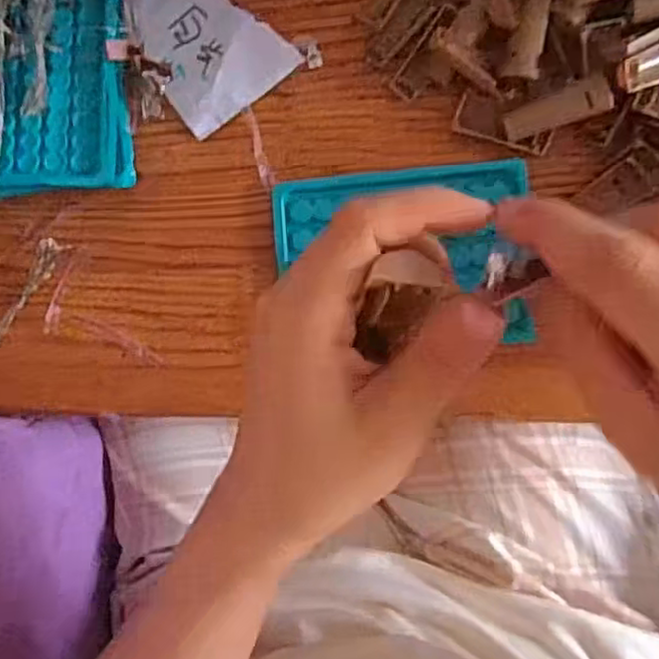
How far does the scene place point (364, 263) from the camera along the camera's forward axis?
0.194 metres

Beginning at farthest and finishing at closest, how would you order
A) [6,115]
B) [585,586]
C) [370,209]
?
[585,586] > [6,115] > [370,209]

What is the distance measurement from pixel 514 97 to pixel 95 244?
0.239 metres

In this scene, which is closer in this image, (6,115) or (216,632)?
(216,632)

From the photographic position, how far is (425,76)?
36.9 cm

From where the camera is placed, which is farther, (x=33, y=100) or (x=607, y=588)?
(x=607, y=588)

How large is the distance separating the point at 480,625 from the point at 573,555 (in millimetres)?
63

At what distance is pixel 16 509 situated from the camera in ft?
1.118

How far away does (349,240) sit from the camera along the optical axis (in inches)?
7.64

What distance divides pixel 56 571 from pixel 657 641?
319mm

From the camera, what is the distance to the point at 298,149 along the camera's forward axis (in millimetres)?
378

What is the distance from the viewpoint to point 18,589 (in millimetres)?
346

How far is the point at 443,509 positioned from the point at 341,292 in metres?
0.248

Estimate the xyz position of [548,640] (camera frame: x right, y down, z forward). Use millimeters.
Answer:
(108, 157, 378)

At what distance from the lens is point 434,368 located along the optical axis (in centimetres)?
20.1

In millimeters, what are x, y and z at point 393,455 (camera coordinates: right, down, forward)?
(17, 36, 210)

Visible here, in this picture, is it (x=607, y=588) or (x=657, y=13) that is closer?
(x=657, y=13)

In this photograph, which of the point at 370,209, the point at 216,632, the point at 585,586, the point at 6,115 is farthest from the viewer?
the point at 585,586

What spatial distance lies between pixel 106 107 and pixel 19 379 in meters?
0.163

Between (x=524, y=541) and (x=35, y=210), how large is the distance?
1.075ft

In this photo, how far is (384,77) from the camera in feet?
1.222

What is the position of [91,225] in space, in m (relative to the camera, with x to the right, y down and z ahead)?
(-0.138, -0.060, 0.381)

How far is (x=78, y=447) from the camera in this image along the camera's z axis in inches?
16.23
